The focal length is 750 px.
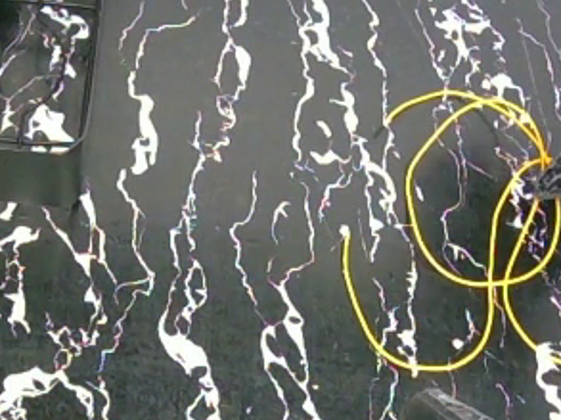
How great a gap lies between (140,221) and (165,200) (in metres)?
0.020

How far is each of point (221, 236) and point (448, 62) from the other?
0.702ft

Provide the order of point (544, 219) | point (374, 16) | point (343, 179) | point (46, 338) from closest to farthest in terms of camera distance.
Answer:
point (46, 338)
point (343, 179)
point (544, 219)
point (374, 16)

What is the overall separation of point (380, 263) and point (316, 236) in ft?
0.130

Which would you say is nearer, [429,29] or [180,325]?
[180,325]

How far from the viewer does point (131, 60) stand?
44.6cm

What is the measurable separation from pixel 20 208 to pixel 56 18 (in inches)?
4.98

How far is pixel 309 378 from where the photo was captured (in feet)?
1.274

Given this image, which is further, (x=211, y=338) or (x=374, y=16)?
(x=374, y=16)

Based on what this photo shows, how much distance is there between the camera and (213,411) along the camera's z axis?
1.193ft

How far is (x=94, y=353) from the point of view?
35.8 centimetres

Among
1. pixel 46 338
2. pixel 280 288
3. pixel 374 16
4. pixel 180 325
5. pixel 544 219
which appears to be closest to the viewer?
pixel 46 338

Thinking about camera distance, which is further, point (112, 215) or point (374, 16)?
point (374, 16)

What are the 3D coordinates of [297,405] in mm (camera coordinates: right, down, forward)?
(9, 101, 379)

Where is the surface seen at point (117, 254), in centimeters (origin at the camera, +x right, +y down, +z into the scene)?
(-8.6, 2.3, 38.7)

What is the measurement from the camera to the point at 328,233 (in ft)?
1.422

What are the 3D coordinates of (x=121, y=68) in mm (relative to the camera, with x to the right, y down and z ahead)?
(-93, -81, 441)

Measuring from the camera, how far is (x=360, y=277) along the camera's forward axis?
0.427m

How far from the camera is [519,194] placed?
1.614 feet

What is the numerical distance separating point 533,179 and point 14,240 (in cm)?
32.5

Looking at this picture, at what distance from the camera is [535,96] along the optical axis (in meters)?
0.536

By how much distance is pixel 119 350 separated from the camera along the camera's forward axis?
0.363m

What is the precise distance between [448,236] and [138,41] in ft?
0.716
